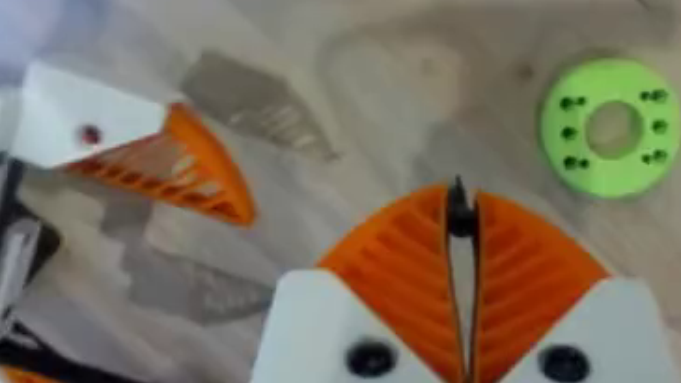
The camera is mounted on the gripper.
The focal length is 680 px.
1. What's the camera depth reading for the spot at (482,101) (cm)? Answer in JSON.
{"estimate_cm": 43.6}
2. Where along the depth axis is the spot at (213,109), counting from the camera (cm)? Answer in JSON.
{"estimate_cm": 46.0}
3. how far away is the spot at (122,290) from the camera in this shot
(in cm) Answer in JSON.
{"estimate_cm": 50.5}
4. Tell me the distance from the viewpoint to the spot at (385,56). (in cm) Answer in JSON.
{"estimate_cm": 43.6}
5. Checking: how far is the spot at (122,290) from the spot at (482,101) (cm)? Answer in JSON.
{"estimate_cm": 28.1}
